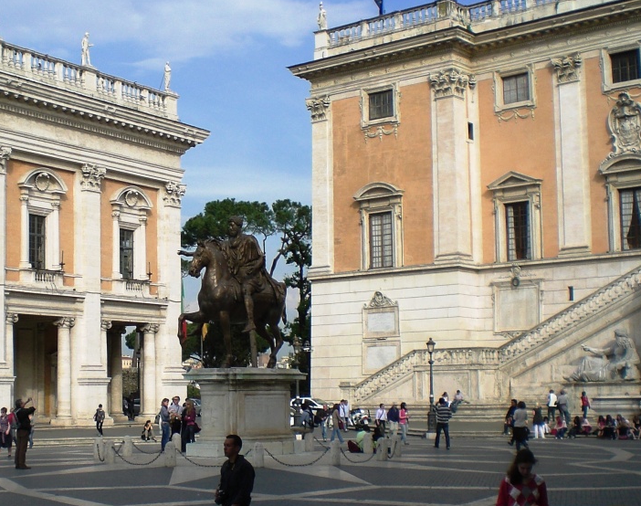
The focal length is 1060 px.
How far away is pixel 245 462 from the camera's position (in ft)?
34.4

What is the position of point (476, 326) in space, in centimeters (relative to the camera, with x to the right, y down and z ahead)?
(675, 319, 4586)

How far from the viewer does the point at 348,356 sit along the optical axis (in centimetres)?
4861

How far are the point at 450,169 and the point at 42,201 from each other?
713 inches

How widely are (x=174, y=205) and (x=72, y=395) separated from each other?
454 inches

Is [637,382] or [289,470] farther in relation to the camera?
[637,382]

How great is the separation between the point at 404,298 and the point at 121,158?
15.2 m

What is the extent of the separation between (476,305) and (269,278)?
77.0 ft

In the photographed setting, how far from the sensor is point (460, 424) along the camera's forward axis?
1573 inches

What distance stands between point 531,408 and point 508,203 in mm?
10529

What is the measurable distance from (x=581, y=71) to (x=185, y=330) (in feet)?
83.8

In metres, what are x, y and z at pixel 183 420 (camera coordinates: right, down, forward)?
(-3.48, 4.28, 26.92)

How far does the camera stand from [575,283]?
143ft

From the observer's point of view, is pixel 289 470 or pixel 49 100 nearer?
pixel 289 470

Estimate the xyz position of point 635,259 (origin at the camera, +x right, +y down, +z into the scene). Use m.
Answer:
(12.42, 0.27, 41.76)

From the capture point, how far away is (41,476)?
22854 millimetres

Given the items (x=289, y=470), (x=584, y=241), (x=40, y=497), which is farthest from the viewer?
(x=584, y=241)

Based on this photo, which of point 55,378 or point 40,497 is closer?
point 40,497

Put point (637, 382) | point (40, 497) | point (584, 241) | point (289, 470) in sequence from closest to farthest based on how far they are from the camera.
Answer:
point (40, 497), point (289, 470), point (637, 382), point (584, 241)

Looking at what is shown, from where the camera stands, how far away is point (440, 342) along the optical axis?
149 feet

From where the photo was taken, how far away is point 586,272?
142 feet

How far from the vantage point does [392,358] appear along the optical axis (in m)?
47.0

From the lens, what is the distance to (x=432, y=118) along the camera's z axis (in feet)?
154
